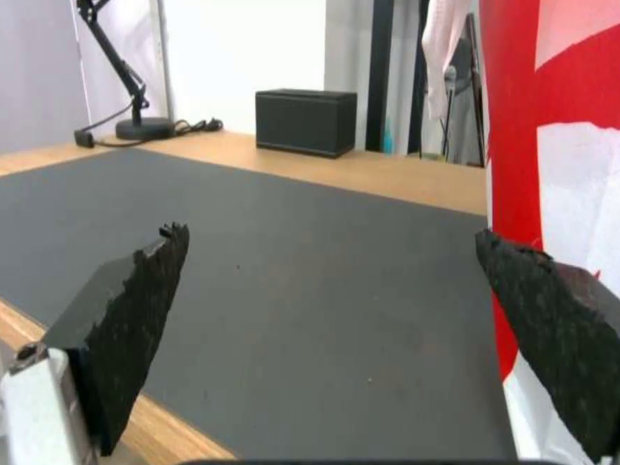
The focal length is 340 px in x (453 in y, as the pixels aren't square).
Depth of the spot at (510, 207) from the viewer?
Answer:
0.178 m
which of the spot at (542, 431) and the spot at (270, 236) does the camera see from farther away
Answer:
the spot at (270, 236)
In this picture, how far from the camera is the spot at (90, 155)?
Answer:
0.716 m
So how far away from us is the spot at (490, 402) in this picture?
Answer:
0.223 m
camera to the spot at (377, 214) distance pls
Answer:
0.479 m
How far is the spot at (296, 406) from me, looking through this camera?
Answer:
0.220 m
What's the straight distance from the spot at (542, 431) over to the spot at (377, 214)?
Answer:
0.327 m
